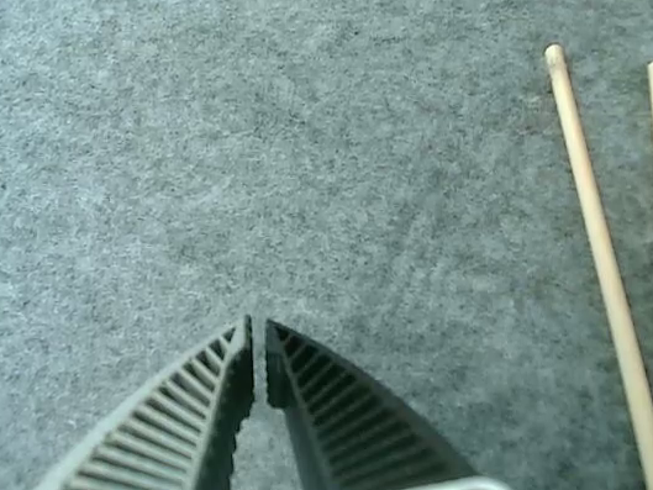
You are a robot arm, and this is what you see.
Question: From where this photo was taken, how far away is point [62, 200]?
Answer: 8.1in

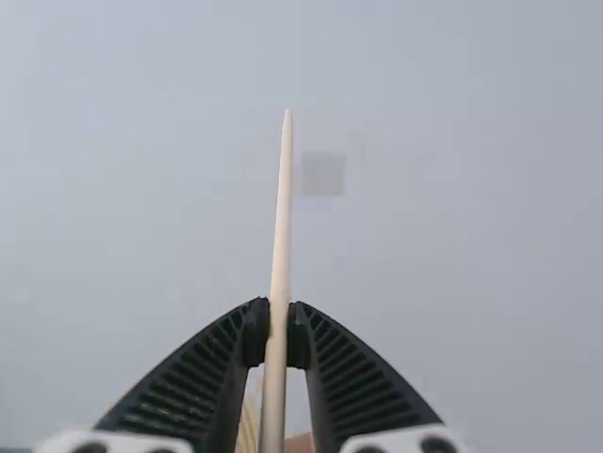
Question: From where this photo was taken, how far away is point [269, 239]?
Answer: 20.6in

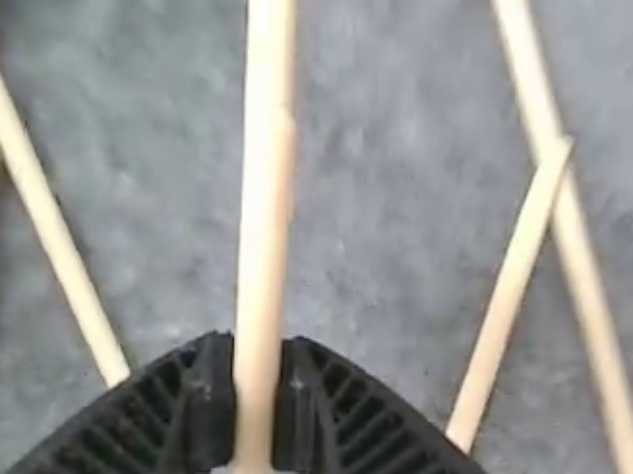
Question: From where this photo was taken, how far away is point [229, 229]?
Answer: 7.3in

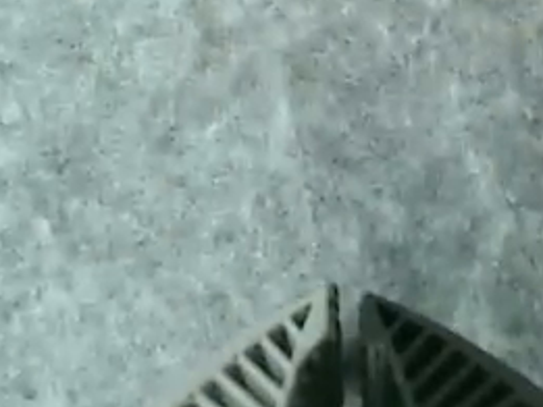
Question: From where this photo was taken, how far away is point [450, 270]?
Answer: 6.1in

